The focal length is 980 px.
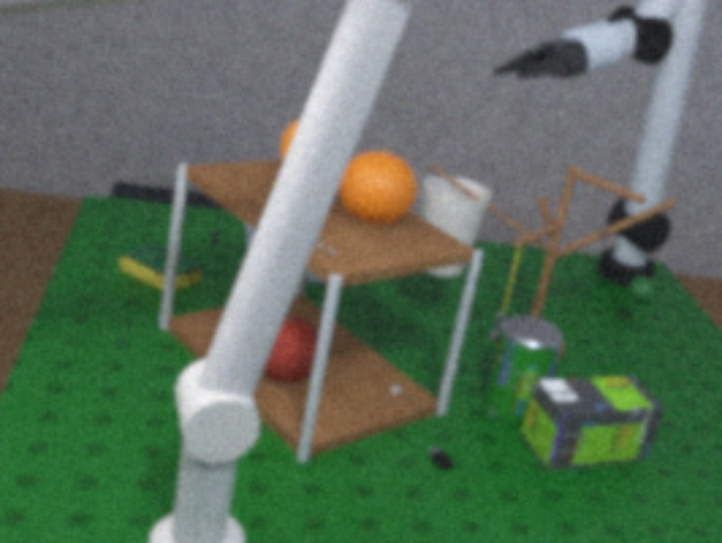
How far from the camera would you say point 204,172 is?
45.11 inches

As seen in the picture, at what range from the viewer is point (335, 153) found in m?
0.718

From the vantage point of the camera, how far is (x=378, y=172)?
3.429ft

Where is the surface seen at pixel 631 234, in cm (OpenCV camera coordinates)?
(43.6, -5.8, 154.7)

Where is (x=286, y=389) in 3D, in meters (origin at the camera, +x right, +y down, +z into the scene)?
(-0.079, 0.130, 1.131)

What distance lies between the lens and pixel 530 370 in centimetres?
111.9

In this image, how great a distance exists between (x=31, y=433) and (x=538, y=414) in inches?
20.23

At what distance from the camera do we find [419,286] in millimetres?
1456

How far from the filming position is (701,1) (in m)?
1.380

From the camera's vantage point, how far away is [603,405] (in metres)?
1.077

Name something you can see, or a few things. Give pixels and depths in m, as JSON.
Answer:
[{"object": "can", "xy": [519, 365], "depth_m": 1.120}, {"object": "box", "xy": [590, 422], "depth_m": 1.066}, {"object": "sponge", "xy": [153, 267], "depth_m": 1.322}]

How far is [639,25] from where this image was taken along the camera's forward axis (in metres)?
1.382

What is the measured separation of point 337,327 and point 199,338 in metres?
0.174

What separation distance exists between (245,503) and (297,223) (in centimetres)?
34.6
